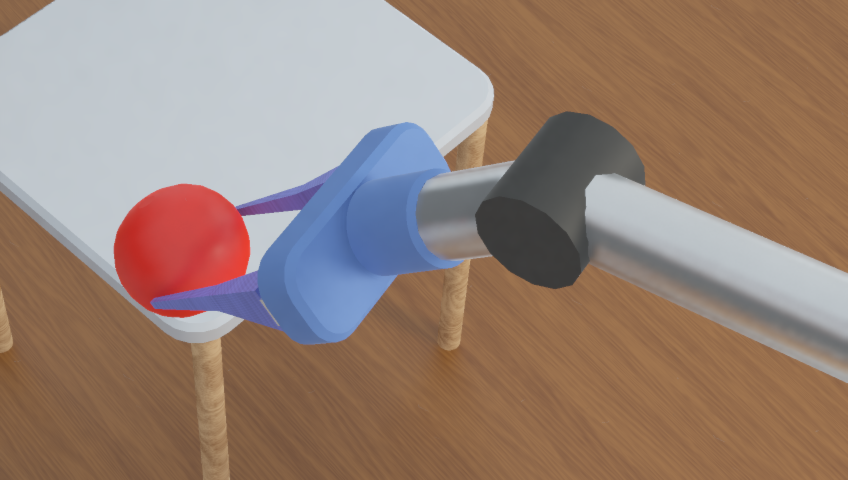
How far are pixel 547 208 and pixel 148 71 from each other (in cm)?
116.3

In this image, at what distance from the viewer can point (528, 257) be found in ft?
2.630

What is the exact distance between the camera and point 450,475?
7.031ft

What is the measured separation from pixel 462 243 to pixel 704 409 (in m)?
1.433

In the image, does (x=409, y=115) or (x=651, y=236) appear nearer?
(x=651, y=236)

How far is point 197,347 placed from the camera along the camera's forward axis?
1732 mm

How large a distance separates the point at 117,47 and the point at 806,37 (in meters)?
1.096

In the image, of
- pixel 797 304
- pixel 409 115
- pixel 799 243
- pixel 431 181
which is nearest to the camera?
pixel 797 304

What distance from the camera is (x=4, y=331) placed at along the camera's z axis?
2181 mm

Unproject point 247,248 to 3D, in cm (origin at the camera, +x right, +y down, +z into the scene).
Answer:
(-9.4, 0.5, 98.7)

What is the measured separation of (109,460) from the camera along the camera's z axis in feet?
6.993

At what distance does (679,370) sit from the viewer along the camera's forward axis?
88.40 inches

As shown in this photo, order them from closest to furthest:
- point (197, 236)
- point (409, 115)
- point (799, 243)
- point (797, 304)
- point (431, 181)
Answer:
point (797, 304) → point (431, 181) → point (197, 236) → point (409, 115) → point (799, 243)

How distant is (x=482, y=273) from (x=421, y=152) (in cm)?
140.2

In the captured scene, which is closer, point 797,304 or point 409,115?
point 797,304

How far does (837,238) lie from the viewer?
2.378 m

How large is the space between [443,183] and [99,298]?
4.864 feet

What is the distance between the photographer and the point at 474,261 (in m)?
2.326

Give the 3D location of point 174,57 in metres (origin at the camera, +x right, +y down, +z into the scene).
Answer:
(-0.255, -0.186, 1.890)

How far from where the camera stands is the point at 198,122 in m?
1.841

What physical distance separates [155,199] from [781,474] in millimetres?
1347

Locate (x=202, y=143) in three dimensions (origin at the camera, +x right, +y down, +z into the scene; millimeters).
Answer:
(-218, -95, 1826)

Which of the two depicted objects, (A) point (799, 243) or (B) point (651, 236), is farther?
(A) point (799, 243)
